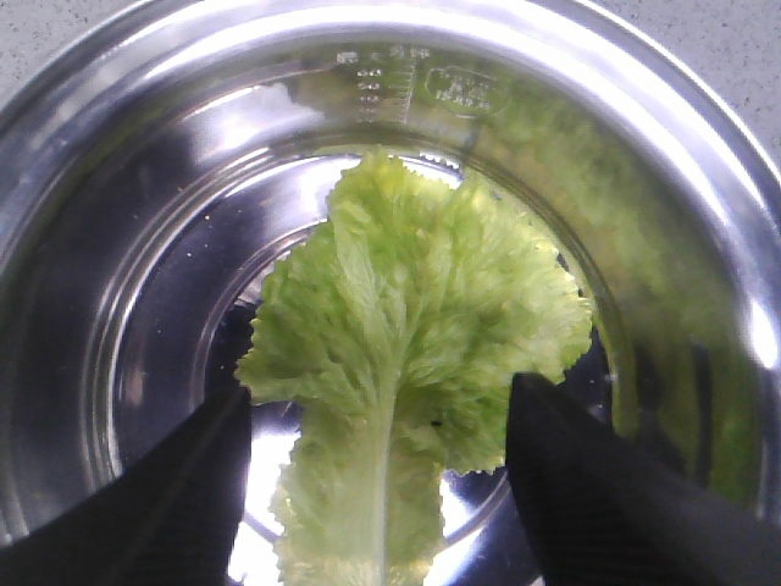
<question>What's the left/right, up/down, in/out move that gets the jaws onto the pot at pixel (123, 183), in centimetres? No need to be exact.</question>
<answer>left: 7, then up: 3, then forward: 7</answer>
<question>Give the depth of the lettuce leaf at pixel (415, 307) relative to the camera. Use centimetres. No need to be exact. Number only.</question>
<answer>22</answer>
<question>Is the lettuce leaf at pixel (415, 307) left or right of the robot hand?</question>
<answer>right</answer>
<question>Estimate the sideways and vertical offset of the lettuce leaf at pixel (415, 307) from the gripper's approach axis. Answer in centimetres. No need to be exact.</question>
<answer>right: 2, then down: 2</answer>
